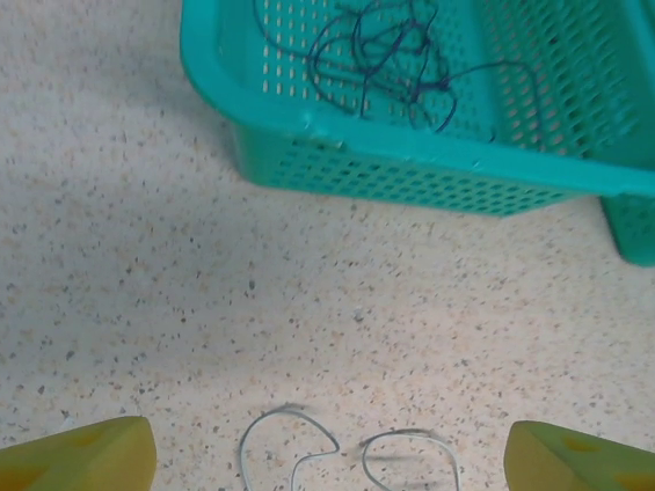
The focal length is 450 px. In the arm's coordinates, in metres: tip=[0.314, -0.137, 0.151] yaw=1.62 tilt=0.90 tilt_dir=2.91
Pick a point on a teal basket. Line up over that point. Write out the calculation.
Teal basket: at (616, 136)
Spot straight below the gripper: (235, 449)
Gap right in the picture: about 0.197 m
Gap up in the picture: about 0.173 m
Picture right, in the arm's axes = (cos(yaw), sin(yaw)) = (cos(1.62), sin(1.62)) = (-0.049, 0.999)
Picture up, in the arm's axes = (-sin(yaw), cos(yaw)) = (-0.999, -0.049)
Move = gap right * picture right + gap up * picture up = 0.197 * (-0.049, 0.999) + 0.173 * (-0.999, -0.049) = (-0.182, 0.188) m
Target = tip + move = (0.314, -0.137) + (-0.182, 0.188) = (0.132, 0.051) m
Distance to move = sqrt((-0.182)^2 + 0.188^2) = 0.262 m
Lined up to begin with (within 0.02 m)? 0.262 >= 0.02, so no
